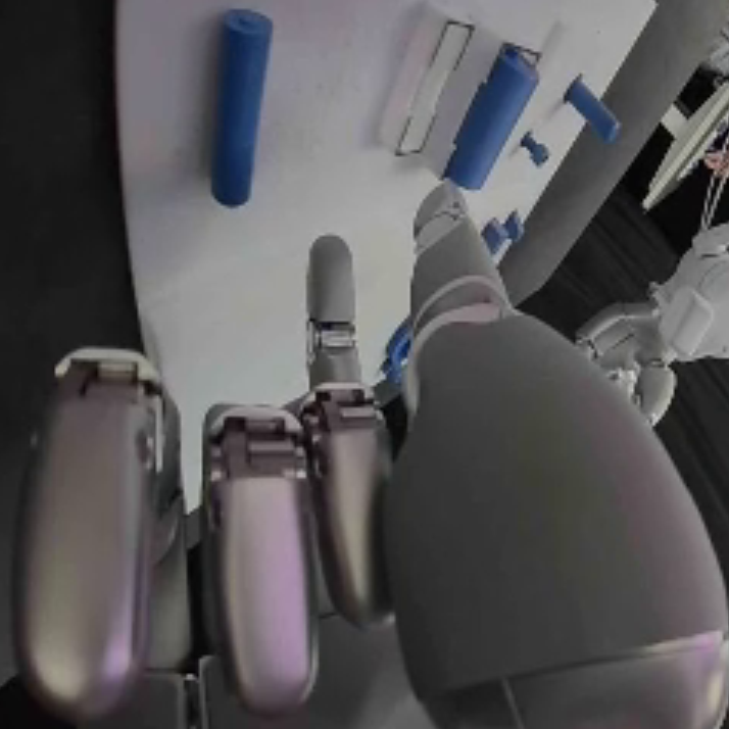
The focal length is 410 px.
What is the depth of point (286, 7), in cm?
10.3
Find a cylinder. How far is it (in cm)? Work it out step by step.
Position in the image: (237, 105)
Opposite edges: (231, 207), (246, 11)
Span in the image = sqrt((246 - 231)**2 + (207 - 11)**2) = 197 px
Actual span ~ 5.0 cm
Depth = focal length * actual span / span in the image = 410 * 5.0 / 197 = 10.4 cm
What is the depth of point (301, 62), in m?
0.122
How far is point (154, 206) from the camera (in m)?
0.117
